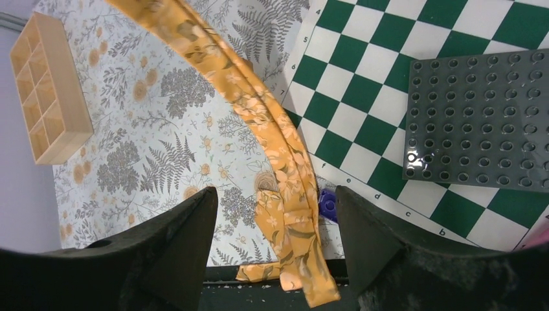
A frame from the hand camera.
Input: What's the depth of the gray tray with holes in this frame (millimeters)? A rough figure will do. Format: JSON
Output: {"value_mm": 270}
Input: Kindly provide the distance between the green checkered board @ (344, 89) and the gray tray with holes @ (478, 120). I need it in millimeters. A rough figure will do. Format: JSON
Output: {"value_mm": 143}
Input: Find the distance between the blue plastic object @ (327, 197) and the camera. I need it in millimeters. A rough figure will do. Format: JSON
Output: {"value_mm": 343}
